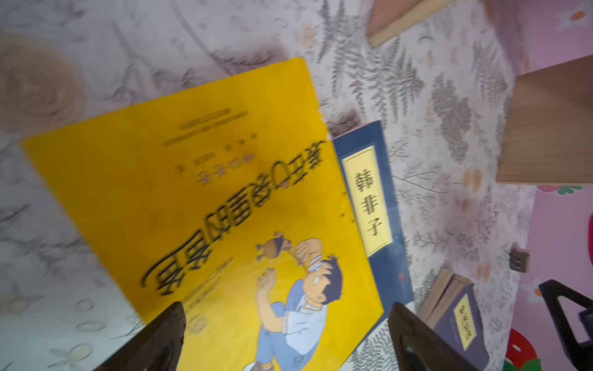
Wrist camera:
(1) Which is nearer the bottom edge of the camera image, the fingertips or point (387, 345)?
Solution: point (387, 345)
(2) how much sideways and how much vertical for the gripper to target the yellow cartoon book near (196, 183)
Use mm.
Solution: left: 46, up: 45
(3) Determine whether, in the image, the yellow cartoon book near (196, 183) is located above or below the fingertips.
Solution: above
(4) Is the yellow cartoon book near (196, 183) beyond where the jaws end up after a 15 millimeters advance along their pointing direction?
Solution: yes
